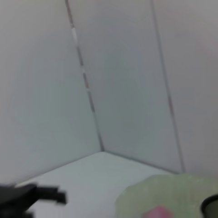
the plate near (174, 195) range from camera: 58.3 centimeters
line length the spot at pixel (92, 38) to the plate near (174, 195): 52.9 centimeters
range to the spot at pixel (66, 143): 98.3 centimeters
range the spot at pixel (103, 63) to the spot at pixel (80, 76): 15.6 centimeters
the spot at pixel (41, 152) range from camera: 94.1 centimeters
the spot at pixel (107, 187) camera depth: 73.3 centimeters
depth at the spot at pixel (110, 109): 90.8 centimeters
